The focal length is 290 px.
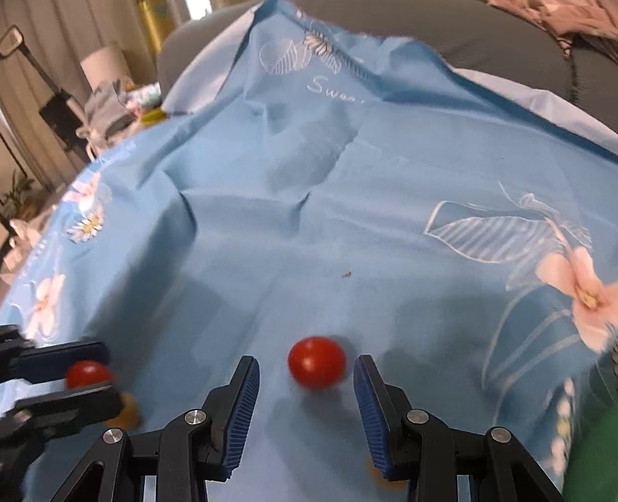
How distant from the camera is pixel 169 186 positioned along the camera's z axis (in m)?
0.22

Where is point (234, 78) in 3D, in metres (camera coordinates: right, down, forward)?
(-0.121, -0.293, 0.409)

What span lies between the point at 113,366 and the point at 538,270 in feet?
0.92

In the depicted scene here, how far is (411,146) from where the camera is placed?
26.4 centimetres

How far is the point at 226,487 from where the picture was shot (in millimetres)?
105

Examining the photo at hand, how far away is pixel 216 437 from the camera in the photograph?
0.211ft

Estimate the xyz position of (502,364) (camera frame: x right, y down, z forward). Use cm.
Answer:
(10.2, 5.6, 11.7)

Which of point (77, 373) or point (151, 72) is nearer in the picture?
point (77, 373)

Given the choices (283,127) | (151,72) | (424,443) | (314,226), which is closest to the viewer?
(424,443)

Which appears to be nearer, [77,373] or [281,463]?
[77,373]

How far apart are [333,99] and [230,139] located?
15.8 centimetres

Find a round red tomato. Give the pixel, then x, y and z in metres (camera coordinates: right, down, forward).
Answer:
(317, 362), at (0.004, 0.052, 0.128)

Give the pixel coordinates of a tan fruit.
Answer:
(392, 484)

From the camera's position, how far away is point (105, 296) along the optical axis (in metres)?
0.16

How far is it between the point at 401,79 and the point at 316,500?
435mm

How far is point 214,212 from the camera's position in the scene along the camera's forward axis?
0.21 meters

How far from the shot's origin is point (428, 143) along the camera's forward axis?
0.27m

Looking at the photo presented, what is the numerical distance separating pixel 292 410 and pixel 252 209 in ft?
0.44

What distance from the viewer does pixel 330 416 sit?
126mm
